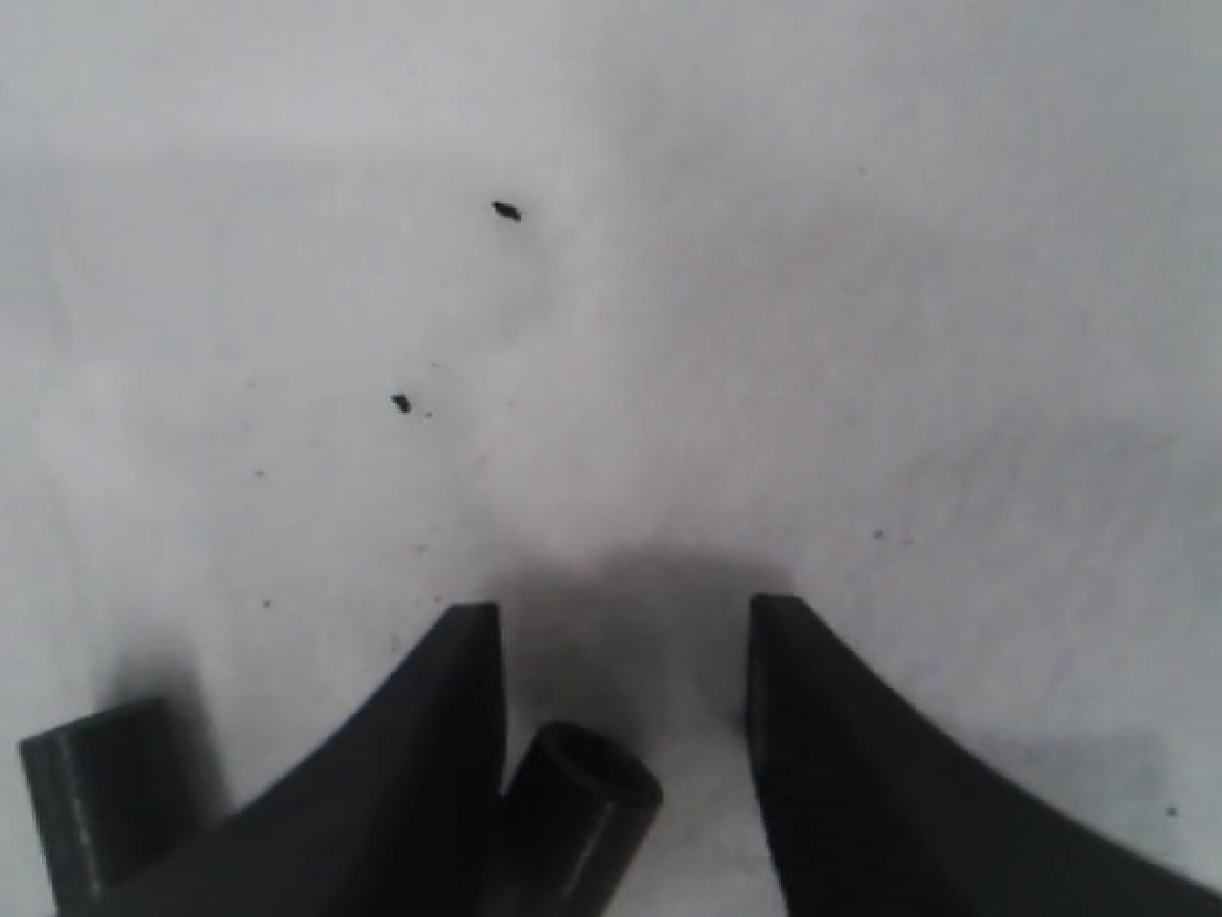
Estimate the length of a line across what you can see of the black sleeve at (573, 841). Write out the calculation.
Actual span ≈ 1.6 cm
Edges: (503, 805), (627, 869)
Apparent span = √((627 − 503)² + (869 − 805)²) = 140 px
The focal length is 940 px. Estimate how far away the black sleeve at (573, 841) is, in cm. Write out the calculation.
Depth = focal length × actual span ÷ apparent span = 940 × 1.6 ÷ 140 = 10.7 cm
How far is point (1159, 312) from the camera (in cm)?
12.1
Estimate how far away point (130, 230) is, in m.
0.137
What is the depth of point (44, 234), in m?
0.139
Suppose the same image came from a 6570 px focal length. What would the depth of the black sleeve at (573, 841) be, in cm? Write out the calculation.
Depth = focal length × actual span ÷ apparent span = 6570 × 1.6 ÷ 140 = 75.1 cm
